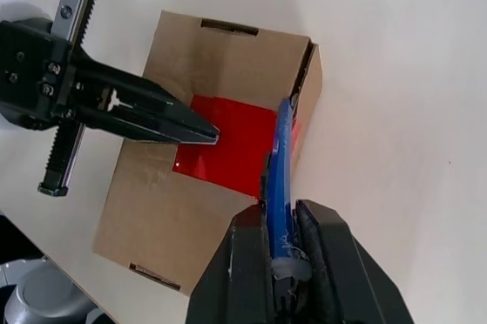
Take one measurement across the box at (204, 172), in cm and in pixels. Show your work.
True size ≈ 13.8 cm
Endpoints: (171, 286), (248, 27)
Size in pixels = √((248 − 171)² + (286 − 27)²) = 270 px
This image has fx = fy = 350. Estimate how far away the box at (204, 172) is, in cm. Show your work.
Distance from the camera = focal length × true size / size in pixels = 350 × 13.8 / 270 = 17.9 cm
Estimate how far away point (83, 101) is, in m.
0.167
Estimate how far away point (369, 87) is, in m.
0.231
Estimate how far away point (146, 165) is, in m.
0.187
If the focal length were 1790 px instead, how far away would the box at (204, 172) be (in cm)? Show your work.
Distance from the camera = focal length × true size / size in pixels = 1790 × 13.8 / 270 = 91.5 cm
